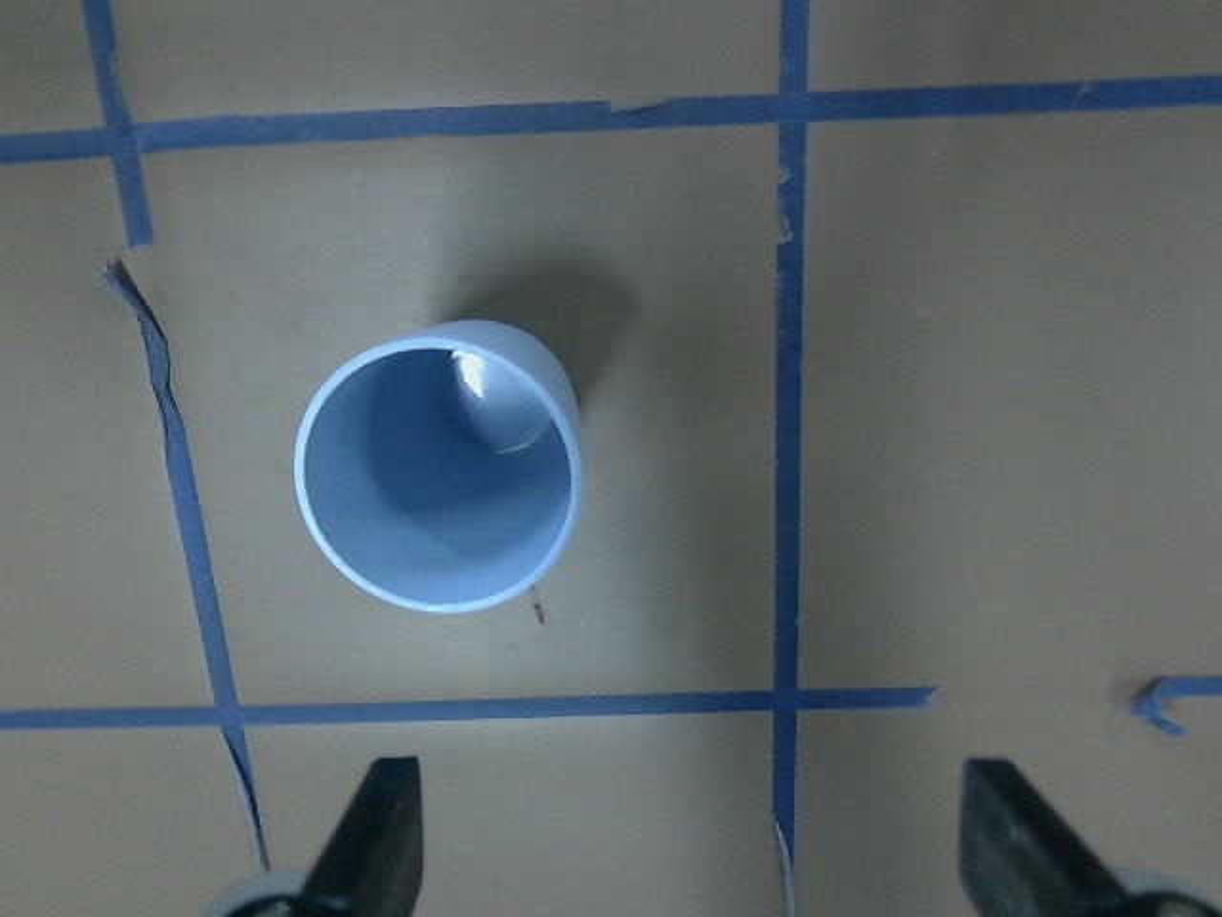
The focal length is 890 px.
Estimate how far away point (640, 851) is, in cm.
40.7
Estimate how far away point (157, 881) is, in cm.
41.6
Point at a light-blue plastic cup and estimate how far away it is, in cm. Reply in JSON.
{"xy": [440, 444], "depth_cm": 33.7}
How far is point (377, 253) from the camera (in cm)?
32.8
